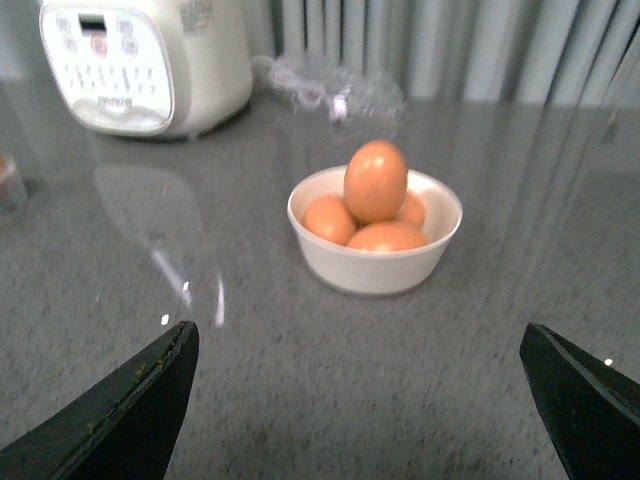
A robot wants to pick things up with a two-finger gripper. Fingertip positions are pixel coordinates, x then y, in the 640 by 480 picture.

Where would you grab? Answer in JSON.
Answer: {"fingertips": [[282, 191], [411, 188]]}

